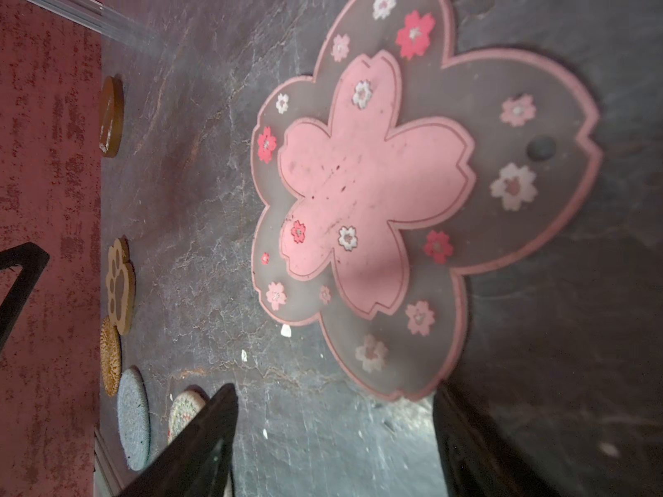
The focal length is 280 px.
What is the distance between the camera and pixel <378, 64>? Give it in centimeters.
11.2
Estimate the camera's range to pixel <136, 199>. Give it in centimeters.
34.5
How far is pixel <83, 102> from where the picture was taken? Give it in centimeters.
52.7
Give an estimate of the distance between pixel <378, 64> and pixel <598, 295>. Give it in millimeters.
103
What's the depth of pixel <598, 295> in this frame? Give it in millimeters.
71
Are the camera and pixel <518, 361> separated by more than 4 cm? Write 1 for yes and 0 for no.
1
